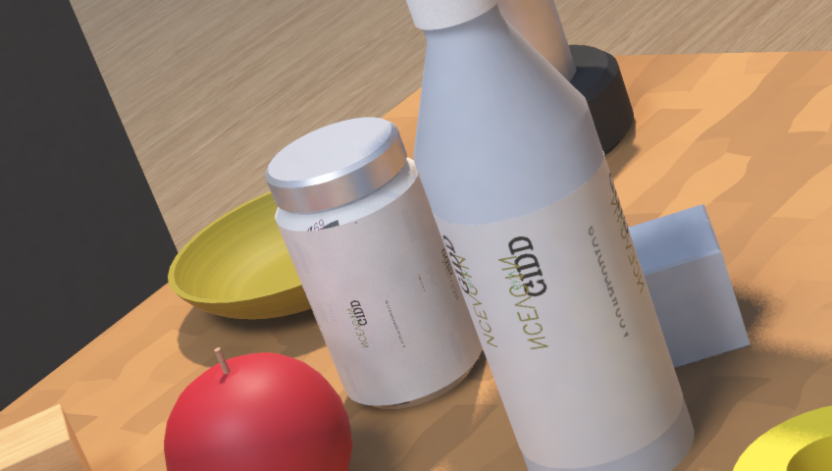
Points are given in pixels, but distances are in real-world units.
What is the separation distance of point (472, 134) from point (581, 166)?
1.53 inches

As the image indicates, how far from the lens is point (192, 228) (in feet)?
11.131

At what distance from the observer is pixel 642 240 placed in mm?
785

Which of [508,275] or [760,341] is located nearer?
[508,275]

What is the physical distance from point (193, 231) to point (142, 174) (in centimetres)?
193.5

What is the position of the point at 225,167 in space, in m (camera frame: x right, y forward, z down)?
(-0.338, 3.599, -0.121)

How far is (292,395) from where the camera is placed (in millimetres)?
742

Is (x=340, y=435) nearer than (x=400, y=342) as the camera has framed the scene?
Yes

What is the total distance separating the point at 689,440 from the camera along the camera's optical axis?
726 mm

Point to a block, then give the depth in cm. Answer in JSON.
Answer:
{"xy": [689, 286], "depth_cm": 76.4}

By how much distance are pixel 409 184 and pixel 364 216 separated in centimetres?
2.4

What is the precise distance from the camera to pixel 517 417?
717 mm

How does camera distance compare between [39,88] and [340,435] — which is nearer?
[340,435]

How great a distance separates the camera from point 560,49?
0.977 m

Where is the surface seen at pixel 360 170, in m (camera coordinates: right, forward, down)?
(-0.021, 0.778, -0.025)

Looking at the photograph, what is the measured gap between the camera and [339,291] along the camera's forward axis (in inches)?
31.36

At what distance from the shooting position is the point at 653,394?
70.7 cm

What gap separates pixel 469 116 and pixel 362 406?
0.209 m
